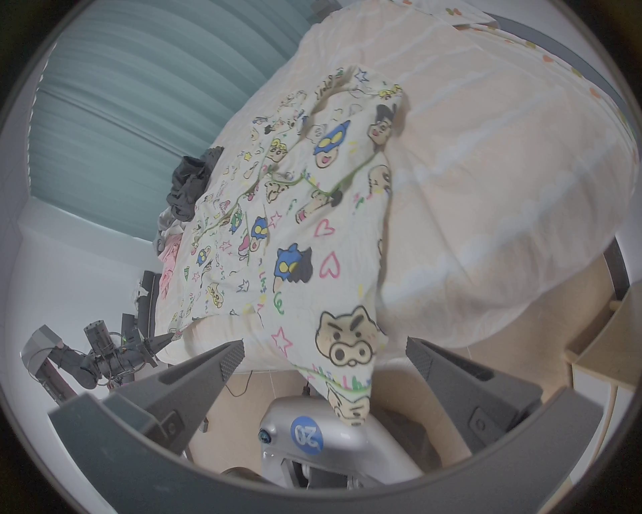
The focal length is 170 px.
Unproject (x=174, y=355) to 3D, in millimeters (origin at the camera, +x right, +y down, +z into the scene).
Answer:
(-528, 357, 456)

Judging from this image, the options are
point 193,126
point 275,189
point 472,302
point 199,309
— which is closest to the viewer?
point 472,302

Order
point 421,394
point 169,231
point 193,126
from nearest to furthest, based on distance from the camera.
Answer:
point 421,394 → point 169,231 → point 193,126

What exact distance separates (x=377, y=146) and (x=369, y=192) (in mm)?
62

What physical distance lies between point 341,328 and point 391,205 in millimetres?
102

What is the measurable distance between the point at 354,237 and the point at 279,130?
297 millimetres

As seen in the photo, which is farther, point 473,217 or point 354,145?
point 354,145

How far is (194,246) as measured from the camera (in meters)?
0.419

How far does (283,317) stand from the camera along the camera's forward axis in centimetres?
15.6

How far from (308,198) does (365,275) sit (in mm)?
106

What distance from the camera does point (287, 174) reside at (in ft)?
0.753

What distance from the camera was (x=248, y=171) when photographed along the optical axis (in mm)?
321

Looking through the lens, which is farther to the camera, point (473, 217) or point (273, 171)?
point (273, 171)

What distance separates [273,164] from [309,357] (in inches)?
10.67

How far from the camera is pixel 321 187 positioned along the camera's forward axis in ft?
0.544

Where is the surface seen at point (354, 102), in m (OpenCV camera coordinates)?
(0.044, -0.195, 0.172)

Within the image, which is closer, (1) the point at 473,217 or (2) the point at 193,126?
(1) the point at 473,217

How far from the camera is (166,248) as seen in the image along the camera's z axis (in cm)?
63.9

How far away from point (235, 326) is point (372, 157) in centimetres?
27.3

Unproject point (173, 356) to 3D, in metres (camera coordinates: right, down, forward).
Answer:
(-0.556, 0.373, 0.471)

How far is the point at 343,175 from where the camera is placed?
151 millimetres

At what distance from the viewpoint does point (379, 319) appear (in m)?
0.127

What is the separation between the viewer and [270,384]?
0.714 meters
